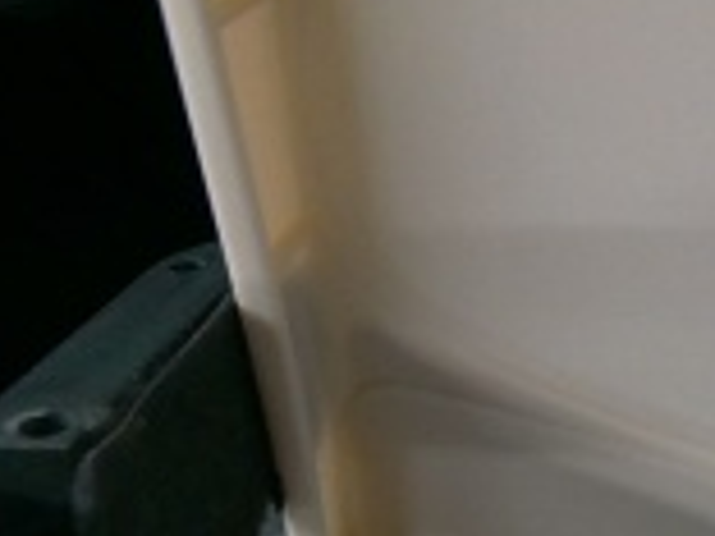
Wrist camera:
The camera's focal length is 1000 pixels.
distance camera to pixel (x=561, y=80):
3 inches
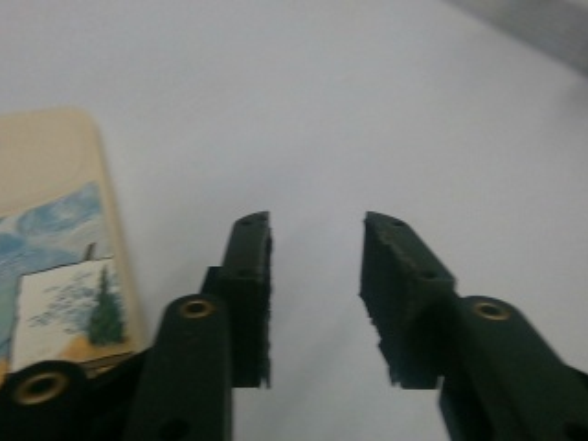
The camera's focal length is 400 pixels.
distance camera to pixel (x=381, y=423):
6 inches
